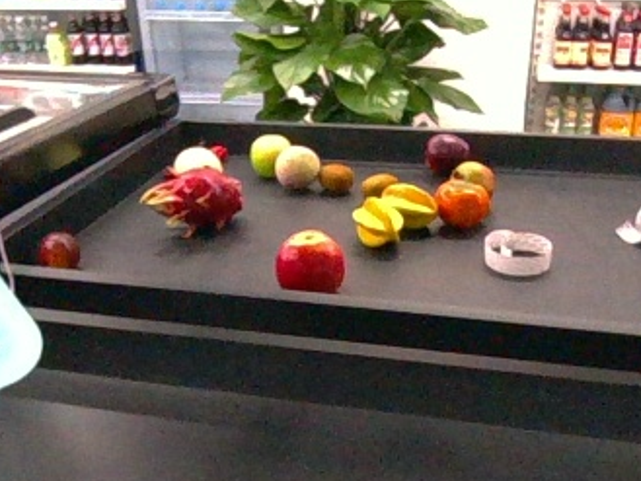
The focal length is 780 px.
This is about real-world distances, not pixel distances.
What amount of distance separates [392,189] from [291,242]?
28.0 centimetres

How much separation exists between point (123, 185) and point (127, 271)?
308mm

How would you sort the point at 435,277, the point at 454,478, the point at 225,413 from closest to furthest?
the point at 454,478
the point at 225,413
the point at 435,277

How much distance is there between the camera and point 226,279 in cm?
112.4

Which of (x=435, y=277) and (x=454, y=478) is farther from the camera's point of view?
(x=435, y=277)

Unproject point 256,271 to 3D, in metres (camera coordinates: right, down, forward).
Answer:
(-0.093, 0.047, 1.141)

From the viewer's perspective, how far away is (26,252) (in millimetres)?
1156

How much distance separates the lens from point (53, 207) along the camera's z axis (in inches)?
48.37

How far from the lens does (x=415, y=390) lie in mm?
791

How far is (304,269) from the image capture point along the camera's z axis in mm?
1047

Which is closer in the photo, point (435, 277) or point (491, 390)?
point (491, 390)

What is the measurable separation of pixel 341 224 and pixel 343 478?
62.7 centimetres

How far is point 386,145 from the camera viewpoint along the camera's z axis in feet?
5.181

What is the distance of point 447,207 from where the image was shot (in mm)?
1251

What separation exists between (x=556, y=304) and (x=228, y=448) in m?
0.494

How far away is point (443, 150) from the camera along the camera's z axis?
57.95 inches

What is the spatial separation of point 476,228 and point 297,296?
0.437 m

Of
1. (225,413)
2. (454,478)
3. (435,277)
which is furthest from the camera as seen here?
(435,277)

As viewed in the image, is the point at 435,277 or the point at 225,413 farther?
the point at 435,277

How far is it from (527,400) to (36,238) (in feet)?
2.538

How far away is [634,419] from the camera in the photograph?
735 millimetres

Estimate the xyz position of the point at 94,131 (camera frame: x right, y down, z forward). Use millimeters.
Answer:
(-394, -187, 1404)

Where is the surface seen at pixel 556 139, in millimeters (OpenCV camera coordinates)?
(446, -190, 1478)
